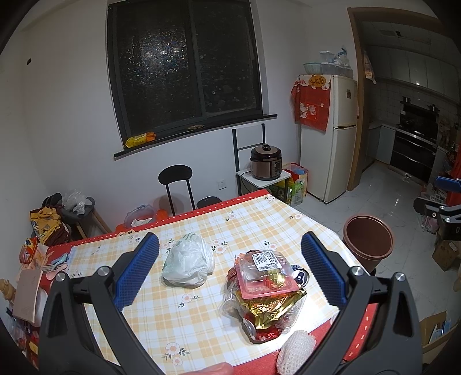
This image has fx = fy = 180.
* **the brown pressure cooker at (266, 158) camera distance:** 5 ft
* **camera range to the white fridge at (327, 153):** 5 ft
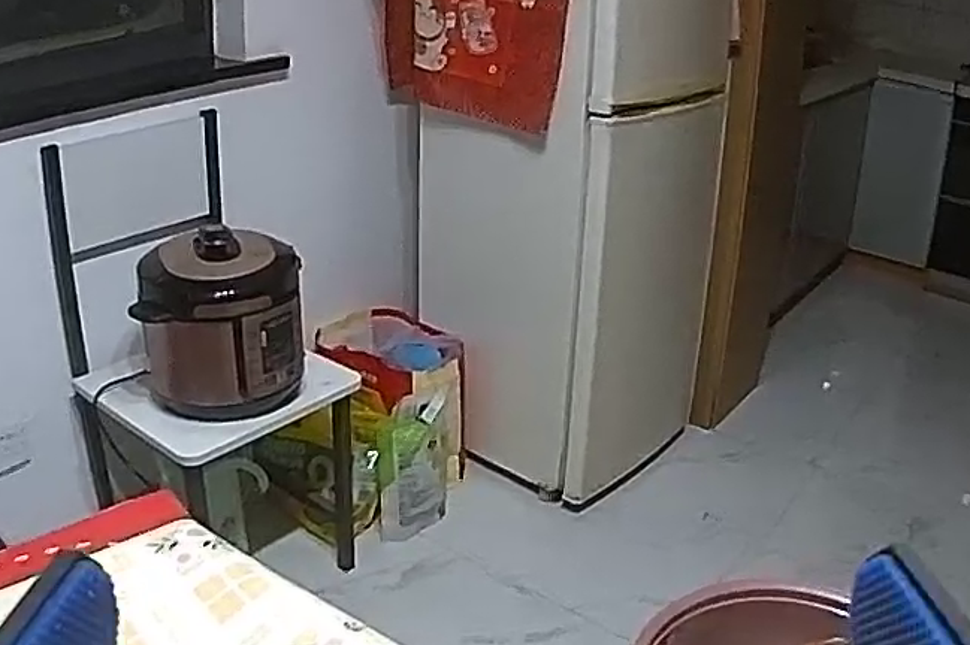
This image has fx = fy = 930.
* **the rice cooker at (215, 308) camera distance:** 5 ft
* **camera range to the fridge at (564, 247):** 6 ft
